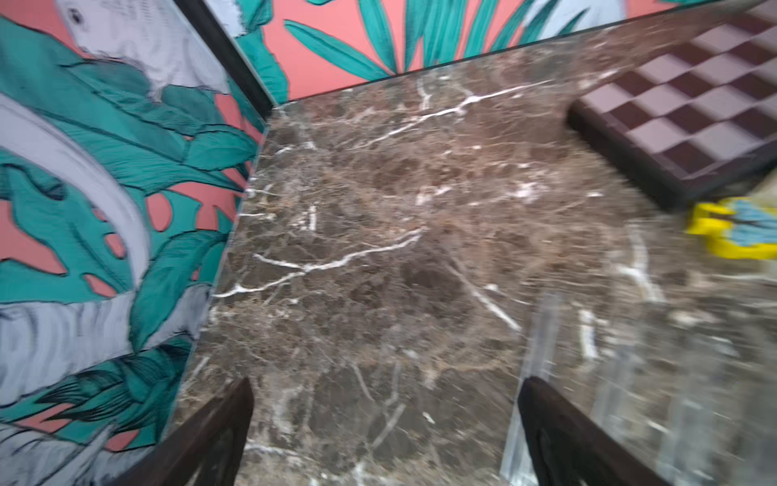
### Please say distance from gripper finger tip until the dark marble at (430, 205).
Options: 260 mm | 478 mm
260 mm

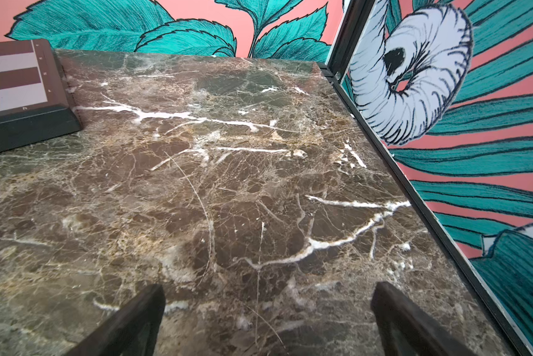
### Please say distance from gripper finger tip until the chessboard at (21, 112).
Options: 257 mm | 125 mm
257 mm

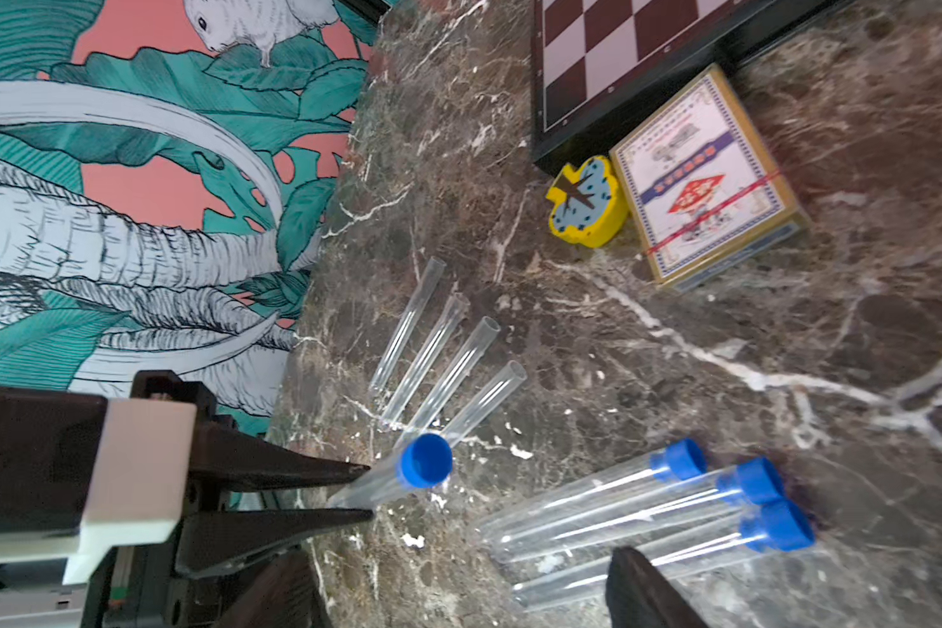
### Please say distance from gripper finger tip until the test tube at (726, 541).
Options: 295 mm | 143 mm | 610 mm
143 mm

